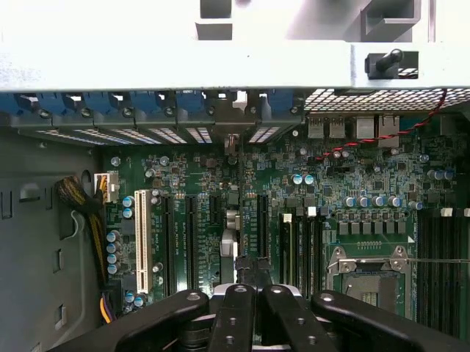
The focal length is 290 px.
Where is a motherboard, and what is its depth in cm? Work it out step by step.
Pixel: (345, 221)
Opposite edges: (105, 214), (464, 236)
Size in pixels = √((464 - 105)² + (236 - 214)²) = 360 px
Actual size ≈ 31.7 cm
Distance from the camera = focal length · actual size / size in pixels = 290 · 31.7 / 360 = 25.5 cm
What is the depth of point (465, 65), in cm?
10.3
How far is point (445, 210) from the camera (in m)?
0.237
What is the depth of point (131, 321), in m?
0.086
